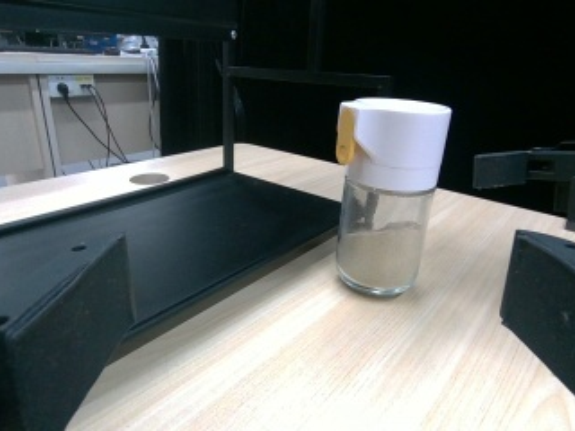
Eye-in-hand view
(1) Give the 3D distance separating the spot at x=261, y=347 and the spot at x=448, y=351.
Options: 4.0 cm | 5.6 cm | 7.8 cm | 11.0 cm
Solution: 11.0 cm
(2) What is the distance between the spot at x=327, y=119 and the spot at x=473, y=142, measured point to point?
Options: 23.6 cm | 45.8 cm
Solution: 45.8 cm
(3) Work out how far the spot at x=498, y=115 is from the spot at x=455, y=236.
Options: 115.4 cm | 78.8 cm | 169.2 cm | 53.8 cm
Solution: 78.8 cm
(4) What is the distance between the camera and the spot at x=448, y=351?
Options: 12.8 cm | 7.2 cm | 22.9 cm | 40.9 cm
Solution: 22.9 cm
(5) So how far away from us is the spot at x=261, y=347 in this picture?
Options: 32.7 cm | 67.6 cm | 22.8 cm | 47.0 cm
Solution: 22.8 cm
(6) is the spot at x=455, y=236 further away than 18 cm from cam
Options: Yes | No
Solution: Yes
